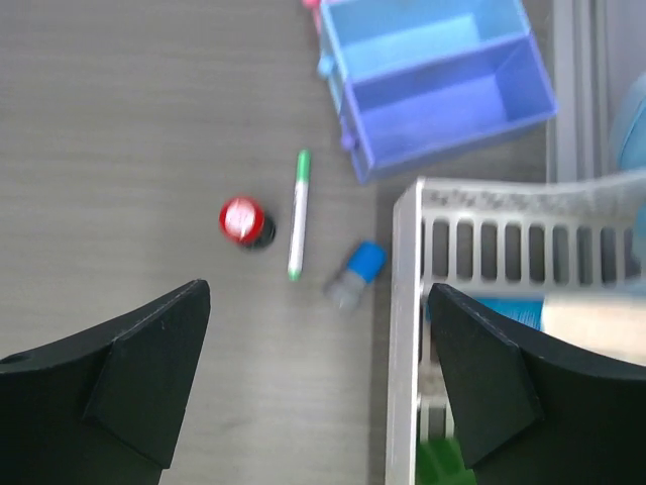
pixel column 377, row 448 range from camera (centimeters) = 36.3
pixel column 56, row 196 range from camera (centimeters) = 38.7
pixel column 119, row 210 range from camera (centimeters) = 38.6
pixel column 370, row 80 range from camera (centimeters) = 33.7
